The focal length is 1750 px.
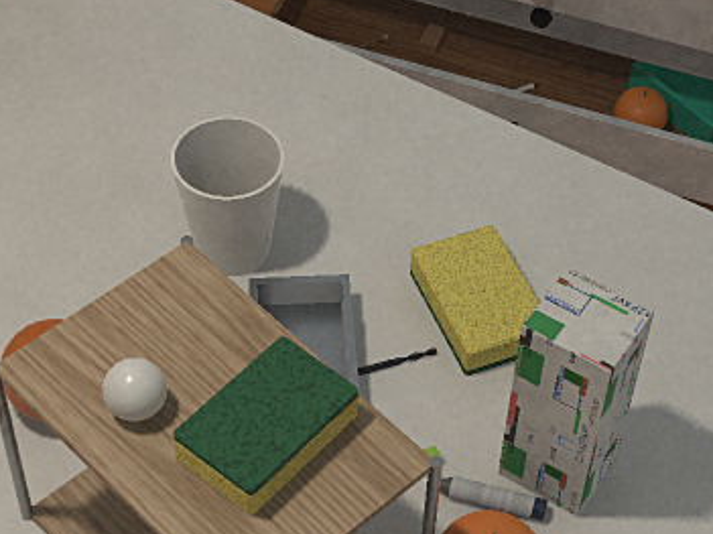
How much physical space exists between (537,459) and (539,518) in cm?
4.7

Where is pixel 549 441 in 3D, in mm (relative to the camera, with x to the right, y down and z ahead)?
(139, 126, 1257)

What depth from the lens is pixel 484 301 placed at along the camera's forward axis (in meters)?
1.391

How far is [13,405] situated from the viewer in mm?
1325

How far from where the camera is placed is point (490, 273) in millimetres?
1410

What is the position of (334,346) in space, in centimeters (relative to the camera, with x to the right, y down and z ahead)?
(-1.8, 6.3, 139.6)

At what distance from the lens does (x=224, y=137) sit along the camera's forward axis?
1414 mm

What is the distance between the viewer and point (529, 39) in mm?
2353

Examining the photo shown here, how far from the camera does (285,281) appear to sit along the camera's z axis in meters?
1.402

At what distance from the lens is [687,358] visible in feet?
4.593

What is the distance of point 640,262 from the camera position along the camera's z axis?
146.2 cm
